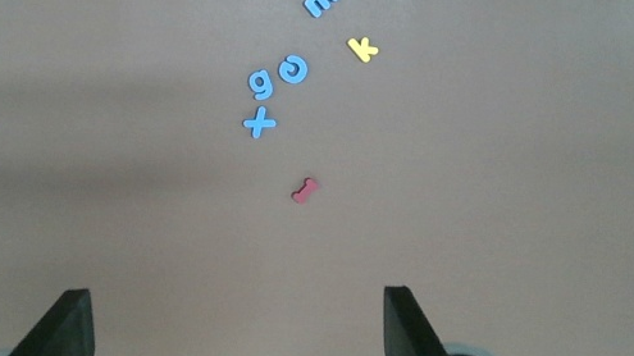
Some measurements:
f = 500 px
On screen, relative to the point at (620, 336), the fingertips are higher.
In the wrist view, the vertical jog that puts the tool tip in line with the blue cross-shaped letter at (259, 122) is 0.2 centimeters up.
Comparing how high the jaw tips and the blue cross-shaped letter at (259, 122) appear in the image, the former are lower.
